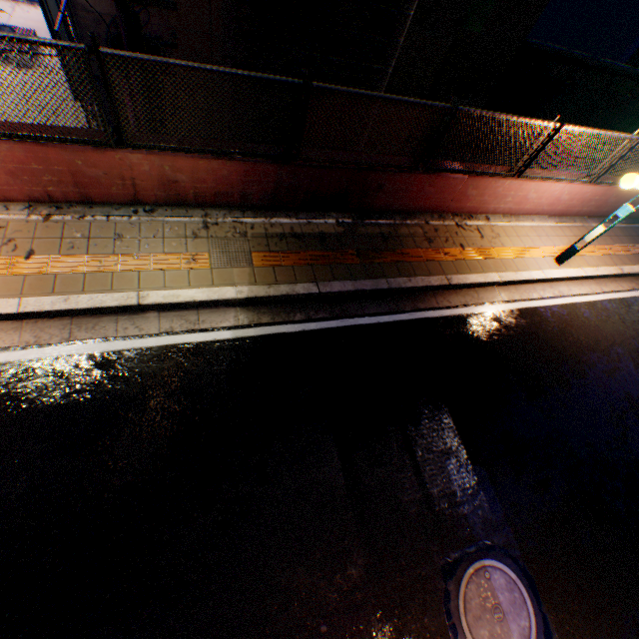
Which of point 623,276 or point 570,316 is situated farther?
point 623,276

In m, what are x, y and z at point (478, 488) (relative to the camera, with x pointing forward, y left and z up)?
(4.66, -2.32, -2.47)

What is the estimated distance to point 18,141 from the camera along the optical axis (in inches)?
162

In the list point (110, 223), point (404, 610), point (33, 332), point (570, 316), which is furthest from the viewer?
point (570, 316)

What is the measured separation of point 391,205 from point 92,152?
17.4ft

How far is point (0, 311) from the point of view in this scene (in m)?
4.08

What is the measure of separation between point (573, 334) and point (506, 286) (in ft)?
5.58

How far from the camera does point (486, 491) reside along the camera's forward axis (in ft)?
15.3

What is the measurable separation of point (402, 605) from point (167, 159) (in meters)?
6.74

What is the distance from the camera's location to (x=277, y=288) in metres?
5.31

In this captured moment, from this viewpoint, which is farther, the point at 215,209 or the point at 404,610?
the point at 215,209

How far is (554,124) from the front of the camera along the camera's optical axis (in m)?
5.94

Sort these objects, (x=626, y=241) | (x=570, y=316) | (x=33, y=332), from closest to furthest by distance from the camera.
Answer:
(x=33, y=332) < (x=570, y=316) < (x=626, y=241)

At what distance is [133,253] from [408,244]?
5.11m

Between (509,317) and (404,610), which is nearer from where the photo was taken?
(404,610)

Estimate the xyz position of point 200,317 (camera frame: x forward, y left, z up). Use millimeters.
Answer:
(4926, 1839, 38)

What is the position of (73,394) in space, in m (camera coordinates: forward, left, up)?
(3.99, 3.08, -0.94)

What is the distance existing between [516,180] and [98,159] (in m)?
8.07

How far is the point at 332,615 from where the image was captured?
3.54 m

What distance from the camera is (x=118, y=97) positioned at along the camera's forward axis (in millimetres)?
3998

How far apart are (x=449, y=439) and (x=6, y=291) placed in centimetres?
658

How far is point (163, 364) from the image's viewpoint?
445cm

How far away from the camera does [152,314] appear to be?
4758mm
